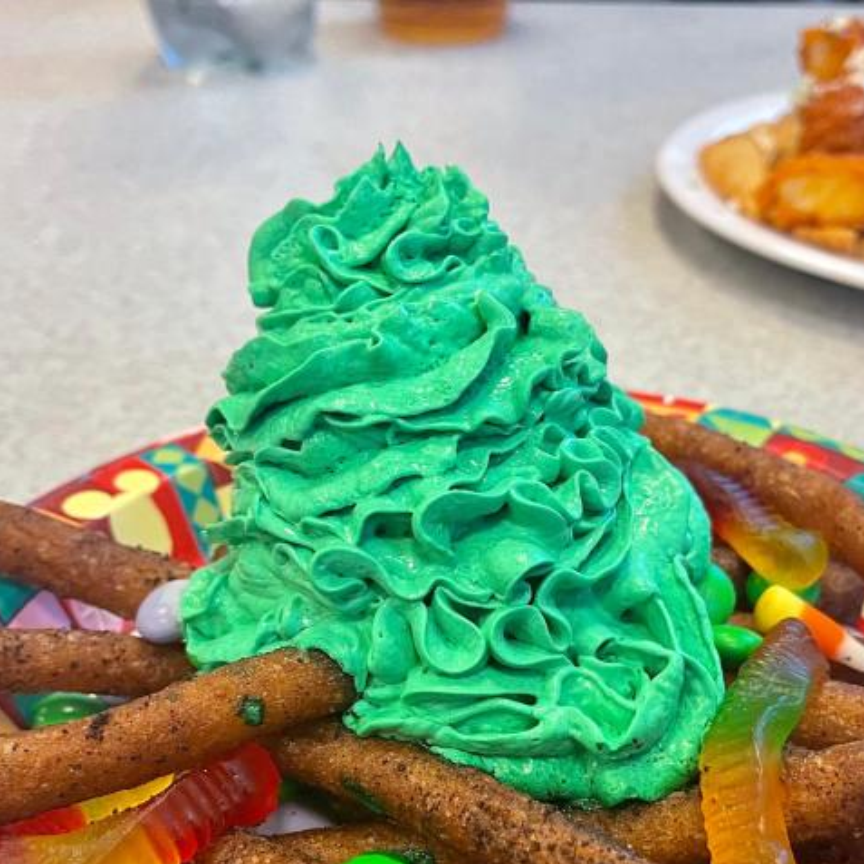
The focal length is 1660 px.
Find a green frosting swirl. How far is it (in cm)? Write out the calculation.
Position in the image: (453, 500)
Endpoints: (290, 207), (622, 799)
Apparent span = √((622 − 290)² + (799 − 207)²) = 679 px
Actual span ≈ 10.8 cm
Depth = focal length × actual span / apparent span = 1660 × 10.8 / 679 = 26.4 cm
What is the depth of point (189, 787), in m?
0.244
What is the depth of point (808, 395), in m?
0.432
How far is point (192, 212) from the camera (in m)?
0.527
